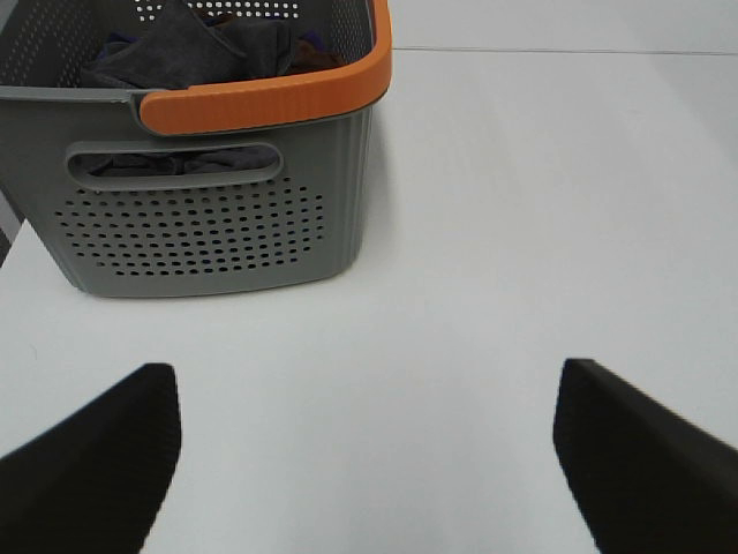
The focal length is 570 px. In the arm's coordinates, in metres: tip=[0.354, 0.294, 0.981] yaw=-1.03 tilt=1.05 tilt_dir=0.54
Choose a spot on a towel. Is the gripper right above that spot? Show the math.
Towel: pixel (183, 45)
Where the gripper would land: below the picture
Error right in the picture ≈ -0.148 m
Error up in the picture ≈ 0.381 m
Picture right, in the arm's axes = (cos(yaw), sin(yaw)) = (cos(-1.03), sin(-1.03)) = (0.515, -0.857)
Picture up, in the arm's axes = (-sin(yaw), cos(yaw)) = (0.857, 0.515)
Move = error right · picture right + error up · picture up = -0.148 · (0.515, -0.857) + 0.381 · (0.857, 0.515) = (0.250, 0.323) m
Target = tip + move = (0.354, 0.294) + (0.250, 0.323) = (0.604, 0.617) m
Distance to move = √(0.250² + 0.323²) = 0.408 m
Lined up (within 0.02 m)? 0.408 ≥ 0.02, so no
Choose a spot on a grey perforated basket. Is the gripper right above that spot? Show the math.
Grey perforated basket: pixel (196, 231)
Where the gripper would land: below the picture
Error right in the picture ≈ -0.110 m
Error up in the picture ≈ 0.203 m
Picture right, in the arm's axes = (cos(yaw), sin(yaw)) = (cos(-1.03), sin(-1.03)) = (0.515, -0.857)
Picture up, in the arm's axes = (-sin(yaw), cos(yaw)) = (0.857, 0.515)
Move = error right · picture right + error up · picture up = -0.110 · (0.515, -0.857) + 0.203 · (0.857, 0.515) = (0.117, 0.199) m
Target = tip + move = (0.354, 0.294) + (0.117, 0.199) = (0.471, 0.493) m
Distance to move = √(0.117² + 0.199²) = 0.231 m
Lined up (within 0.02 m)? 0.231 ≥ 0.02, so no
